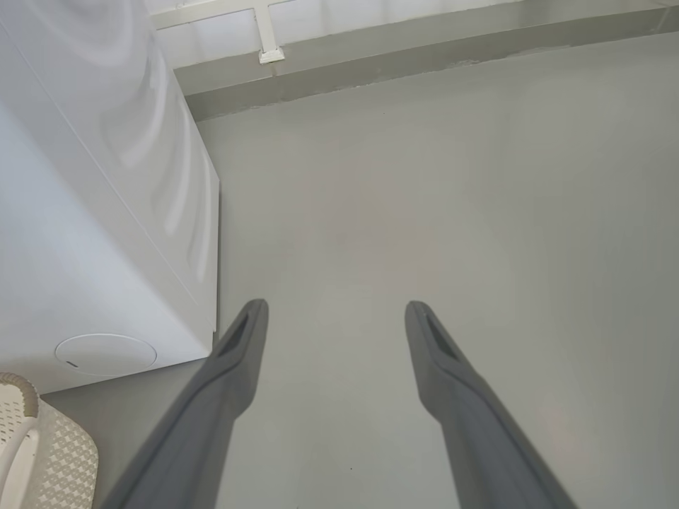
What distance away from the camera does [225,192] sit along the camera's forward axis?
2.456ft

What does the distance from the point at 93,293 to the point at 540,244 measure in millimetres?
603

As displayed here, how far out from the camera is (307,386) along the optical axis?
1.421ft

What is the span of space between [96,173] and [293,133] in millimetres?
651

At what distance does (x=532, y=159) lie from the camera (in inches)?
28.05

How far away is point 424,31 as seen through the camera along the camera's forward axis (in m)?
1.078

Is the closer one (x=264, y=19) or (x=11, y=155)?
(x=11, y=155)

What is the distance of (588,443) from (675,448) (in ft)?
0.279

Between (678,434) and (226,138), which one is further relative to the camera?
(226,138)

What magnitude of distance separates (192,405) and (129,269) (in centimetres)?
30.1

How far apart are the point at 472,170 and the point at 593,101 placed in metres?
0.400

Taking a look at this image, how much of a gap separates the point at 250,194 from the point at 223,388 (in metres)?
0.700

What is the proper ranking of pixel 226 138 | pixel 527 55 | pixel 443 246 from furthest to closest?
1. pixel 527 55
2. pixel 226 138
3. pixel 443 246

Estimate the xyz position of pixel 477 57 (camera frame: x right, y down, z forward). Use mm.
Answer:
(388, -557, 1036)

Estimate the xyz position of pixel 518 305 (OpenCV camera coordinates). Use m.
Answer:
(0.245, 0.071, 0.484)

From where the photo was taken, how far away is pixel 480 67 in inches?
40.32

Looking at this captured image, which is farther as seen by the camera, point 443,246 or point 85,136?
point 443,246

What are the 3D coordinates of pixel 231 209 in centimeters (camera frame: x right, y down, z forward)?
(-22.2, -9.1, 70.4)

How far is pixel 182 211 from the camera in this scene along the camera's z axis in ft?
1.559

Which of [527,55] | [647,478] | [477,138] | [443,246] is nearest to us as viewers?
[647,478]

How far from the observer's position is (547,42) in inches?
41.03

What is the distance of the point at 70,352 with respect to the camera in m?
0.376

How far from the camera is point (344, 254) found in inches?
23.12
